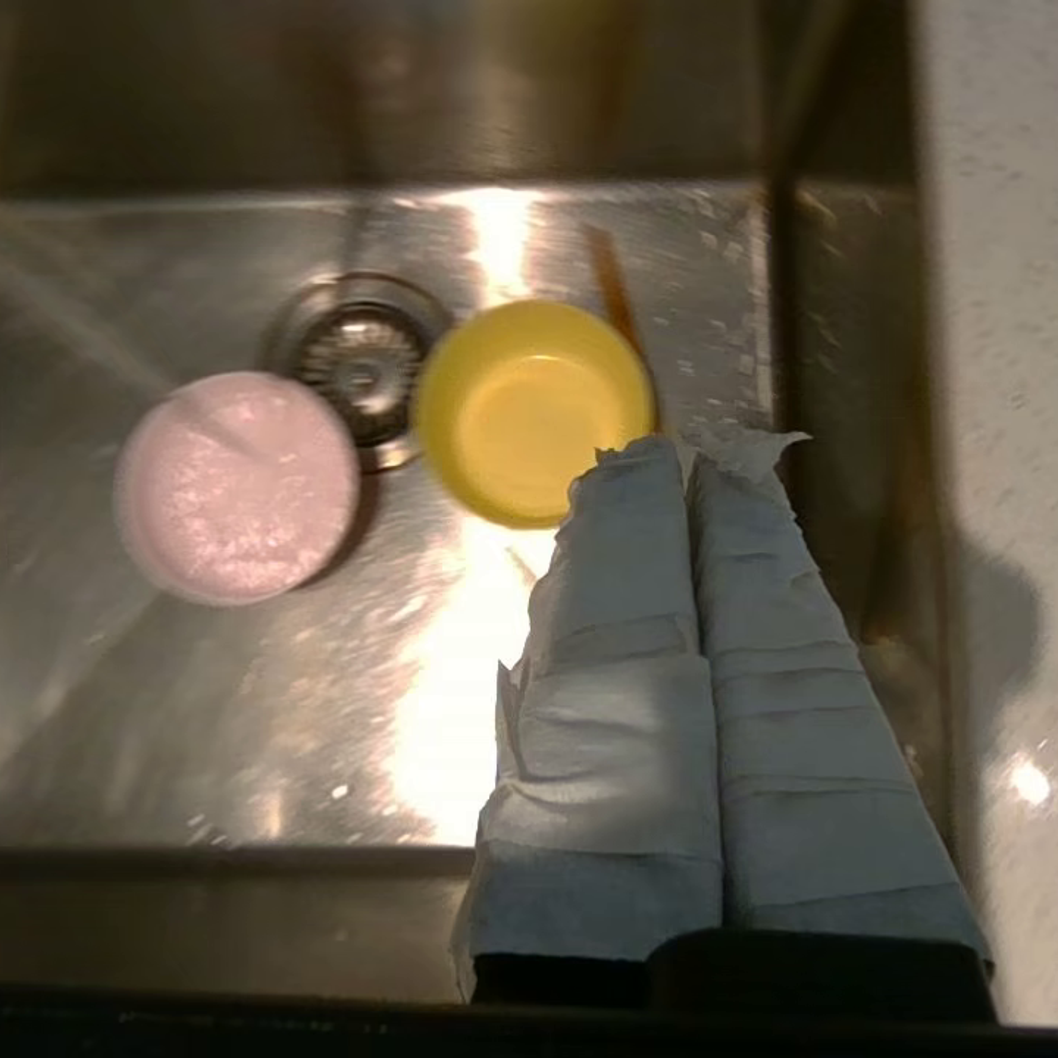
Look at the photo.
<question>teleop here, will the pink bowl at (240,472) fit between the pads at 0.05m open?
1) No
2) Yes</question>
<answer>1</answer>
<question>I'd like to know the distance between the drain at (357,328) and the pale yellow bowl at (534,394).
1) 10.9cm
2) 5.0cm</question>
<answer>1</answer>
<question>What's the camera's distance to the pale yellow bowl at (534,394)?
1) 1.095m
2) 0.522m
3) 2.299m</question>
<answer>2</answer>
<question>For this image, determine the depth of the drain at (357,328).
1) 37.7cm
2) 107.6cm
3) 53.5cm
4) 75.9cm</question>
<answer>3</answer>
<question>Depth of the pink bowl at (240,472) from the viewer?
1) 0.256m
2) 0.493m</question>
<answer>2</answer>
